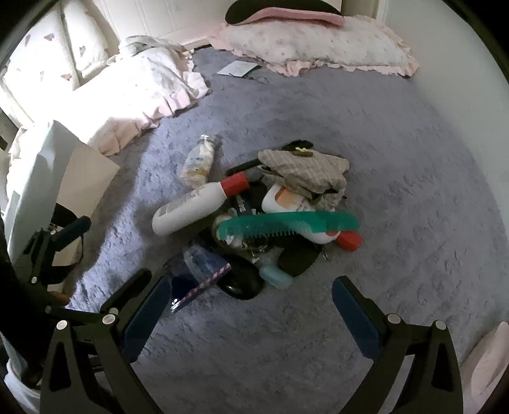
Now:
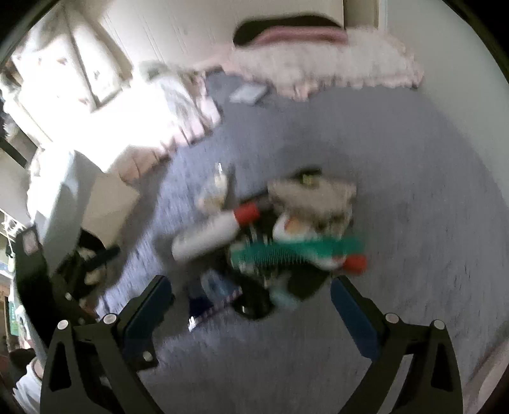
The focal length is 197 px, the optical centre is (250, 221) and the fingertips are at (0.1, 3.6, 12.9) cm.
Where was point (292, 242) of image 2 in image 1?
[283, 214]
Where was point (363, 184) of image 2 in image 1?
[356, 162]
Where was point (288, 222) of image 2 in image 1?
[279, 192]
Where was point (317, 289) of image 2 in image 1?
[310, 265]
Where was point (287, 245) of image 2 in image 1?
[278, 217]
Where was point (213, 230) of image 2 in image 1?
[197, 201]
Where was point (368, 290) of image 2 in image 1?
[362, 267]
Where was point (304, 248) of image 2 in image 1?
[296, 221]
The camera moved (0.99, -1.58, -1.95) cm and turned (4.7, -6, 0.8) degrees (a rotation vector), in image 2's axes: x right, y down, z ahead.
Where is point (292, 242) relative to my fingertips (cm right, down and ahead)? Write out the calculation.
Same point in image 1: (283, 214)
Lens distortion: small
Without the rotation = (283, 214) rotated by (-4.7, 6, -0.8) degrees = (305, 230)
Shift in x = 305 − 292 = 13 px
Pixels from centre = 305 − 250 = 55 px
Depth = (focal length × move right − pixels from centre × move ahead) ÷ shift = (197 × 0.99 − 55 × (-1.95)) ÷ 13 = (195.03 − (-107.25)) ÷ 13 = 302.28 ÷ 13 = 23.3 cm
Right of the camera = (x − centre x) × depth ÷ focal length = (292 − 250) × 23.3 ÷ 197 = 5.0 cm
Down from the camera = (y − centre y) × depth ÷ focal length = (242 − 221) × 23.3 ÷ 197 = 2.5 cm
From the fingertips = (right, down, depth) − fingertips = (5.0, 2.5, 23.3) − (0.1, 3.6, 12.9) = (4.9, -1.1, 10.4) cm
Is that point where the fingertips would close? no
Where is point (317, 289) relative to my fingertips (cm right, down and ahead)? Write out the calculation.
Same point in image 1: (310, 265)
Lens distortion: too large to triangulate
Estimated depth ≈ 22.6 cm
Right of the camera ≈ 8.3 cm
Down from the camera ≈ 8.4 cm
From the fingertips = (right, down, depth) − fingertips = (8.3, 8.4, 22.6) − (0.1, 3.6, 12.9) = (8.2, 4.8, 9.7) cm
Is that point where the fingertips would close? no
